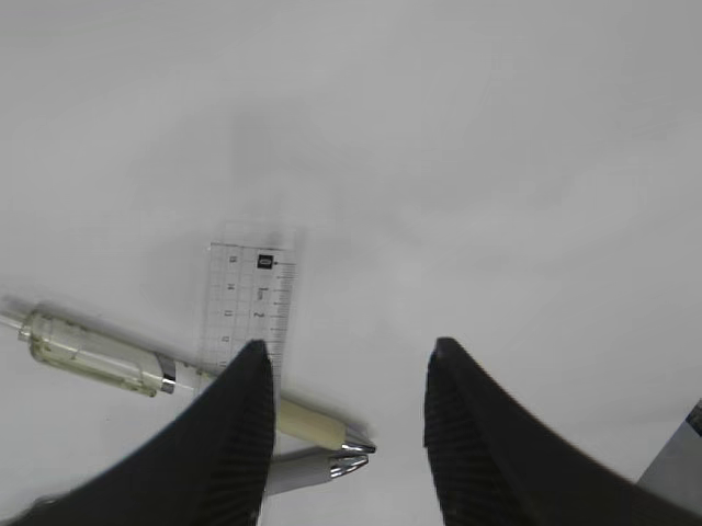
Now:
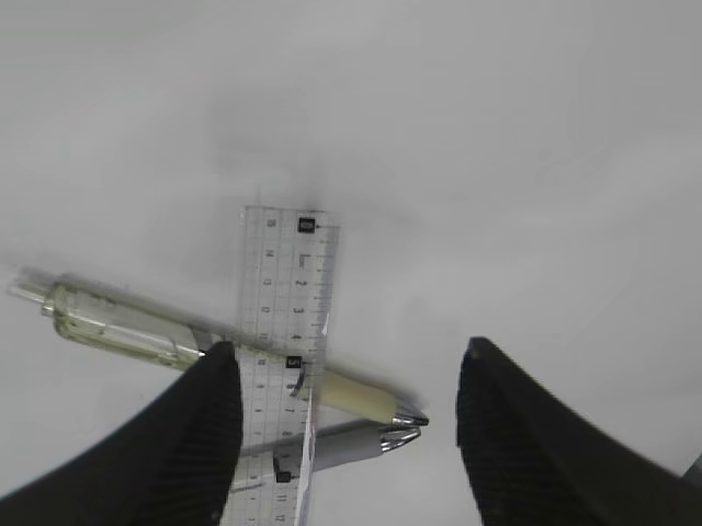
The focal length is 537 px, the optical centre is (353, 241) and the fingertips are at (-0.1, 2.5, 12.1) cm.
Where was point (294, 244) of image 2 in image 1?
[253, 279]
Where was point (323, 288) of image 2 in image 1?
[279, 320]
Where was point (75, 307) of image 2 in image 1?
[50, 333]
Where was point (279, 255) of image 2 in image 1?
[240, 289]
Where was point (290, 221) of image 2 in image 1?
[250, 258]
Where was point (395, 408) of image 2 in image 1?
[344, 436]
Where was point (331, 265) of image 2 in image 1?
[287, 299]
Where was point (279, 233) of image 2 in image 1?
[239, 269]
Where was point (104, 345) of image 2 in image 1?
[75, 369]
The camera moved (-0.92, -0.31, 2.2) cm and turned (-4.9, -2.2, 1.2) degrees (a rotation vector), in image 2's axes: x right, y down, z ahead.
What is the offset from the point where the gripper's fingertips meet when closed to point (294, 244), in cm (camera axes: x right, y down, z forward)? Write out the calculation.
Same point in image 1: (253, 279)
Lens distortion: small
With the camera's turn undone = (253, 279) rotated by (4.9, 2.2, -1.2) degrees = (275, 235)
Parallax in x = 275 − 294 = -19 px
Pixels from centre = 275 − 353 = -78 px
Depth = (focal length × move right − pixels from centre × move ahead) / parallax = (537 × (-0.92) − (-78) × 2.2) / (-19) = (-494.04 − (-171.6)) / (-19) = -322.44 / (-19) = 17.0 cm
Right of the camera = (x − centre x) × depth / focal length = (294 − 353) × 17.0 / 537 = -1.9 cm
Down from the camera = (y − centre y) × depth / focal length = (244 − 241) × 17.0 / 537 = 0.1 cm
From the fingertips = (right, down, depth) − fingertips = (-1.9, 0.1, 17.0) − (-0.1, 2.5, 12.1) = (-1.8, -2.4, 4.9) cm
Between the fingers? no
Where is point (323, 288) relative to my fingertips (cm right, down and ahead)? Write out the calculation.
Same point in image 1: (279, 320)
Lens distortion: small
With the camera's turn undone = (279, 320) rotated by (4.9, 2.2, -1.2) degrees = (302, 275)
Parallax in x = 302 − 323 = -21 px
Pixels from centre = 302 − 353 = -51 px
Depth = (focal length × move right − pixels from centre × move ahead) / parallax = (537 × (-0.92) − (-51) × 2.2) / (-21) = (-494.04 − (-112.2)) / (-21) = -381.84 / (-21) = 18.2 cm
Right of the camera = (x − centre x) × depth / focal length = (323 − 353) × 18.2 / 537 = -1.0 cm
Down from the camera = (y − centre y) × depth / focal length = (288 − 241) × 18.2 / 537 = 1.6 cm
From the fingertips = (right, down, depth) − fingertips = (-1.0, 1.6, 18.2) − (-0.1, 2.5, 12.1) = (-0.9, -0.9, 6.1) cm
Between the fingers? no
